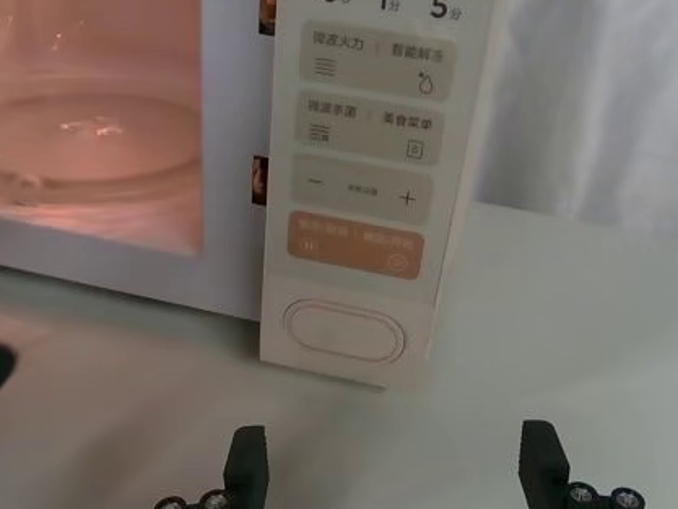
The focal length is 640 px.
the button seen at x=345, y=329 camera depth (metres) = 0.298
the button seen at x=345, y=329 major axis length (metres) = 0.057
